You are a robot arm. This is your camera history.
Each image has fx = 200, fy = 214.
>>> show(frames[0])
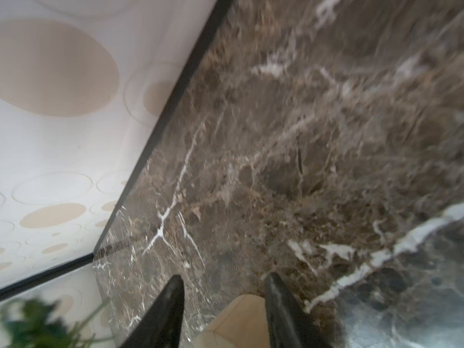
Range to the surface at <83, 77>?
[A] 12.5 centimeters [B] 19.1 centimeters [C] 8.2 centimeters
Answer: B
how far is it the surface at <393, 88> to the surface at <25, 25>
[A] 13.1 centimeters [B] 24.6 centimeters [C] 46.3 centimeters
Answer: B
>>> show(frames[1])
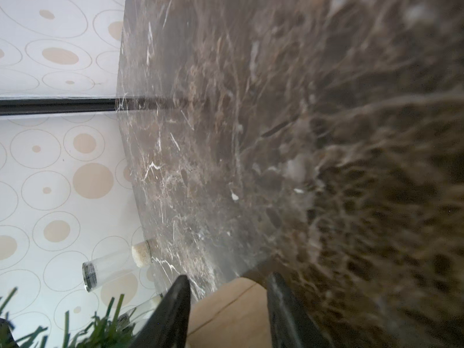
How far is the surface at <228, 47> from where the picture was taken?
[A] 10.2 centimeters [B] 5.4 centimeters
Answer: A
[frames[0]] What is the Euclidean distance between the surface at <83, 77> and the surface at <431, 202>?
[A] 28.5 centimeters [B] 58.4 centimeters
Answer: A
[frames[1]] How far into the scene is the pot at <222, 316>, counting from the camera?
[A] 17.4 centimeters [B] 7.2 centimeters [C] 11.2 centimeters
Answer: C
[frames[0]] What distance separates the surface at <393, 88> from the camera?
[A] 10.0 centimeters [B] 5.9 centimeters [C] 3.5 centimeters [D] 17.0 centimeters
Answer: A
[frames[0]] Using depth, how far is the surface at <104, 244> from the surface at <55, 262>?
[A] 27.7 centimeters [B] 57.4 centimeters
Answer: A
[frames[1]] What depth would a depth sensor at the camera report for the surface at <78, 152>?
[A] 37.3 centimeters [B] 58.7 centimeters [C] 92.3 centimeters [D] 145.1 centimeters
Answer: B
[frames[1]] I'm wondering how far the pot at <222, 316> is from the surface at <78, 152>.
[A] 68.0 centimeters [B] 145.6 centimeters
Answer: A
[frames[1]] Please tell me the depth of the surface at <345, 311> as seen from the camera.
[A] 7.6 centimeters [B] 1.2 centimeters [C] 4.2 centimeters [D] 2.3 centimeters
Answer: A
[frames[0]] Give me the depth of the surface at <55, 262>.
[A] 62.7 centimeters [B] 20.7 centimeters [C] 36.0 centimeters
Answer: A
